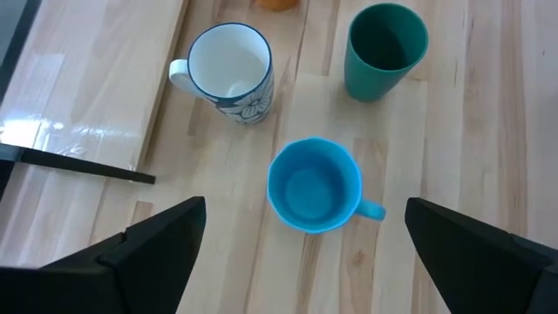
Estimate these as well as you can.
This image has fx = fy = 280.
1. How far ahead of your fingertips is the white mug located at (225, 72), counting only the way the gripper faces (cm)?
22.5
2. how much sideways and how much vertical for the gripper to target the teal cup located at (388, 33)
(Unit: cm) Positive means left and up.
-11.0, 8.1
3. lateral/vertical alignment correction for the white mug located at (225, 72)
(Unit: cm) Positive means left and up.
7.2, 3.9
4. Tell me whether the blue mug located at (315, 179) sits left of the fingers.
No.
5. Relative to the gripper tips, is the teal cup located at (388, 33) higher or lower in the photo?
Higher.
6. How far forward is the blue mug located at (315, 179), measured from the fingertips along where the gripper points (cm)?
22.4
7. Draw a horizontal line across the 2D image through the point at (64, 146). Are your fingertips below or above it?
Below.
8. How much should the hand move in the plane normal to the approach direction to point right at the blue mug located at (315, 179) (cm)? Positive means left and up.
-3.1, -8.7
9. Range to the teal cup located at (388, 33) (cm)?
31.6
